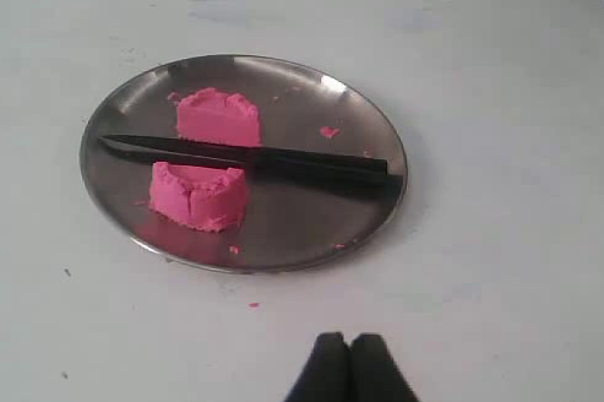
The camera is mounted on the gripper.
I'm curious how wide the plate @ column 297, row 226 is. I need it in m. The real-world width of the plate @ column 297, row 226 is close to 0.260 m.
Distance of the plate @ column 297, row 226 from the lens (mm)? Looking through the camera, the plate @ column 297, row 226 is about 468 mm away.
